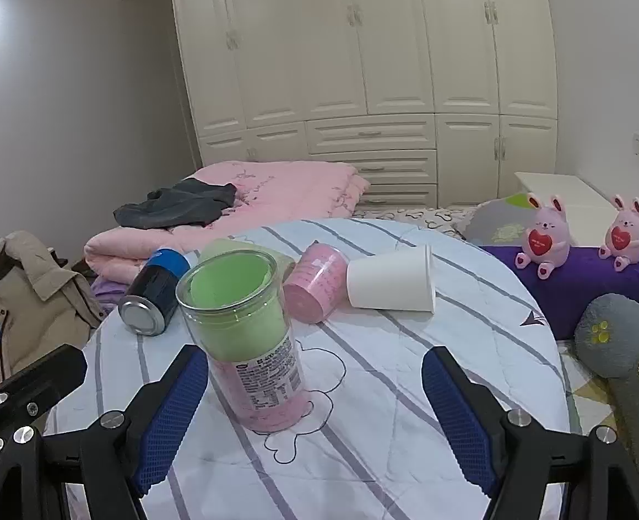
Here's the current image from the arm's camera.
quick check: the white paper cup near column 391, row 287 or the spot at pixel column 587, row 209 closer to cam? white paper cup near column 391, row 287
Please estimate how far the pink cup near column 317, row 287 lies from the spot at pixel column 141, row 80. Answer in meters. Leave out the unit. 3.459
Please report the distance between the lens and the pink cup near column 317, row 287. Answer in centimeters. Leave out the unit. 34.2
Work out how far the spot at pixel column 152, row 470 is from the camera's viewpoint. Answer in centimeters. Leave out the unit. 6.4
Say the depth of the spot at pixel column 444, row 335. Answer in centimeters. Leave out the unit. 31.2
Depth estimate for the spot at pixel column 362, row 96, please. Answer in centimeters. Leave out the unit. 183.3
